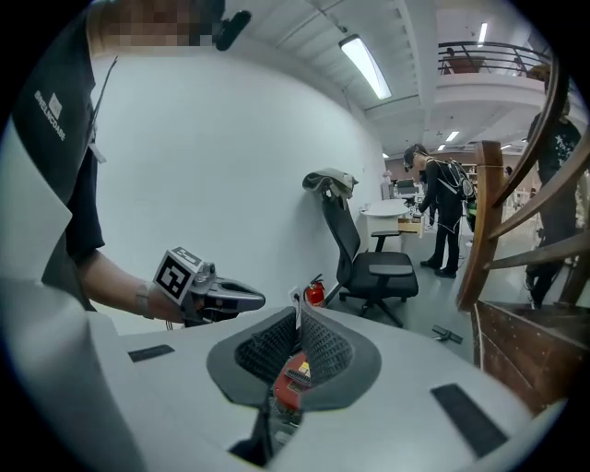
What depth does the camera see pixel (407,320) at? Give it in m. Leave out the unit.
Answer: 0.908
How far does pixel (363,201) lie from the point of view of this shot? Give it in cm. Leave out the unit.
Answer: 191.8
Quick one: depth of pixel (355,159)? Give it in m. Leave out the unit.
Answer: 1.725
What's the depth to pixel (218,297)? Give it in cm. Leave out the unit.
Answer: 20.9
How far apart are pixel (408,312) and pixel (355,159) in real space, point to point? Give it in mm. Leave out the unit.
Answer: 1939
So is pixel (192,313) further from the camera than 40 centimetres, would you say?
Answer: No.
